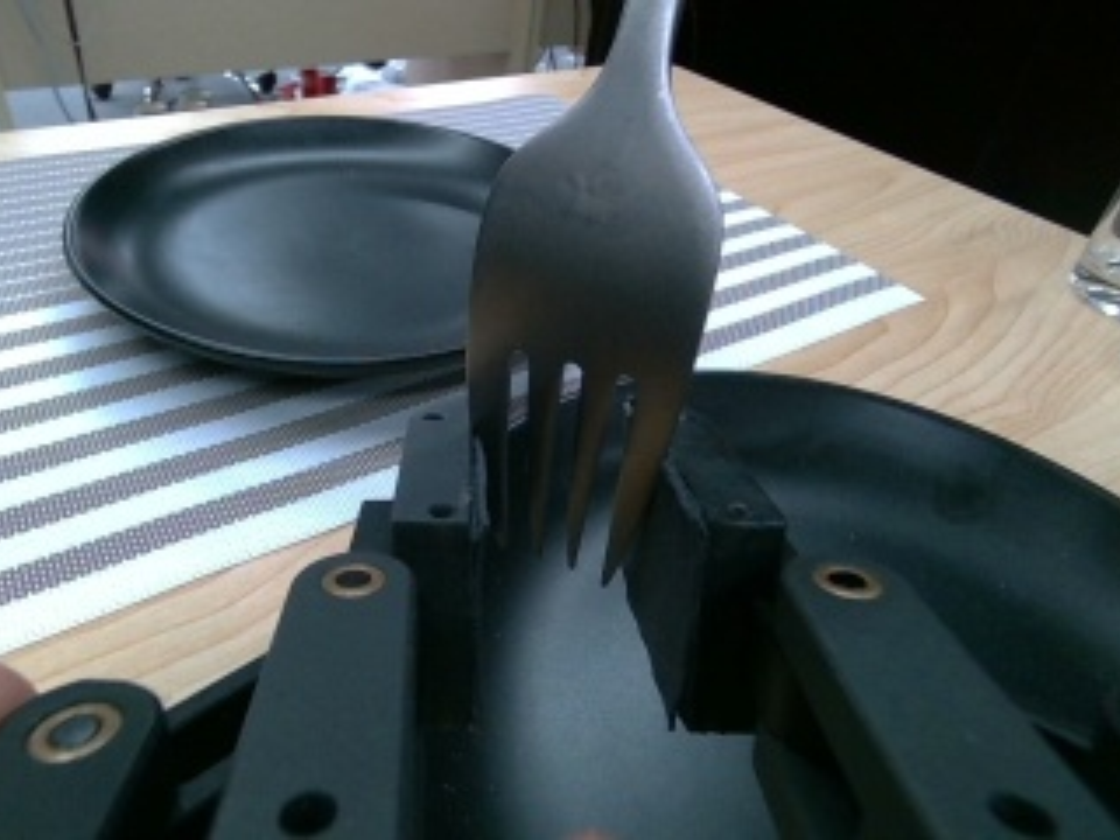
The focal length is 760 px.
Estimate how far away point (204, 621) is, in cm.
18.8
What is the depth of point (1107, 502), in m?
0.19
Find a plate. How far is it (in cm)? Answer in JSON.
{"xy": [271, 236], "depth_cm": 32.2}
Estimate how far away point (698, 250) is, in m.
0.08
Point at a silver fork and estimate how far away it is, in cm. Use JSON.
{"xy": [603, 218], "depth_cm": 7.8}
